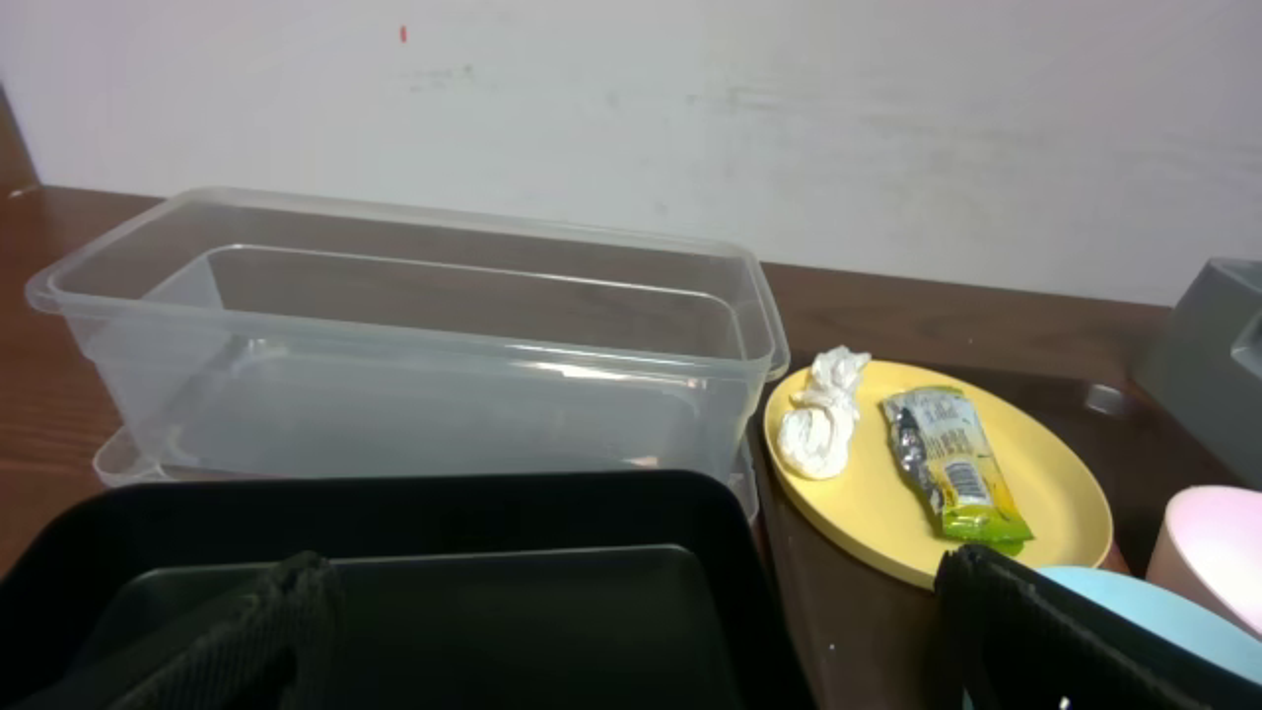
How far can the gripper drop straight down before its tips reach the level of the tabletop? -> Approximately 166 mm
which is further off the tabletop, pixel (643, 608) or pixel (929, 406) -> Pixel (929, 406)
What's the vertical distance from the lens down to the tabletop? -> Approximately 246 mm
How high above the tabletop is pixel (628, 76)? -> Approximately 152 mm
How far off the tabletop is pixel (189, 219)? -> Approximately 94 mm
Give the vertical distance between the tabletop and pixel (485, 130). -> Approximately 95 mm
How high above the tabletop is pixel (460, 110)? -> Approximately 110 mm
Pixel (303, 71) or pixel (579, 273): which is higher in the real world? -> Pixel (303, 71)
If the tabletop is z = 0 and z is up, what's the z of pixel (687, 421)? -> Approximately 66 mm
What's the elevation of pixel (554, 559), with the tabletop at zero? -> Approximately 0 mm
